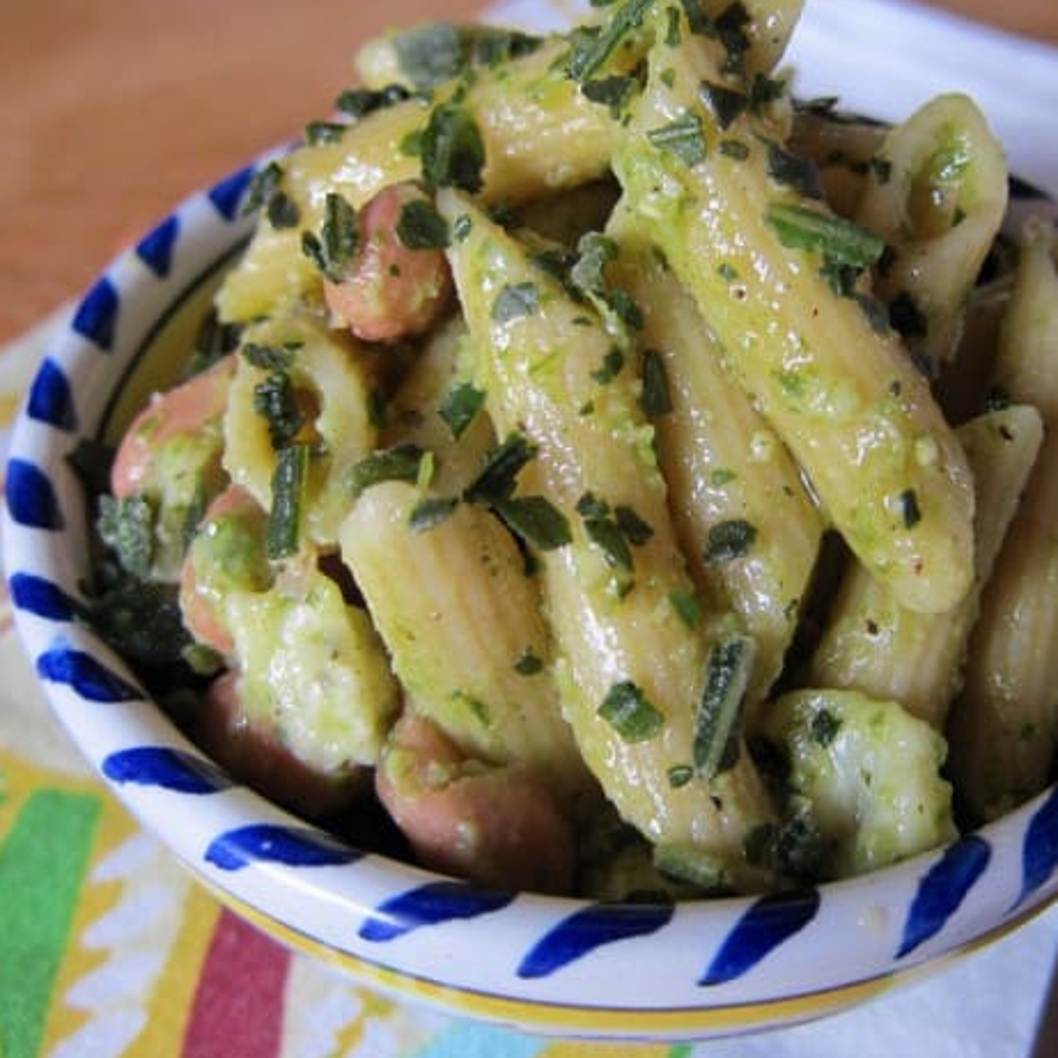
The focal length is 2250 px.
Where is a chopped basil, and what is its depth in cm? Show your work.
Pixel: (721, 705)
Endpoints: (708, 776), (735, 636)
Size in pixels = √((735 − 708)² + (776 − 636)²) = 143 px
Physical size ≈ 1.2 cm
Depth = focal length × physical size ÷ size in pixels = 2250 × 1.2 ÷ 143 = 18.9 cm
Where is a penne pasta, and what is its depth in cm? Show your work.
Pixel: (604, 549)
Endpoints: (453, 191), (728, 873)
Size in pixels = √((728 − 453)² + (873 − 191)²) = 735 px
Physical size ≈ 6.3 cm
Depth = focal length × physical size ÷ size in pixels = 2250 × 6.3 ÷ 735 = 19.3 cm
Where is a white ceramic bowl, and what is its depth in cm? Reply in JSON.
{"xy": [609, 937], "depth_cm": 17.4}
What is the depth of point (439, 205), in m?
0.205
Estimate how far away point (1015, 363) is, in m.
0.216
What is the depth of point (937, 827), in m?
0.185
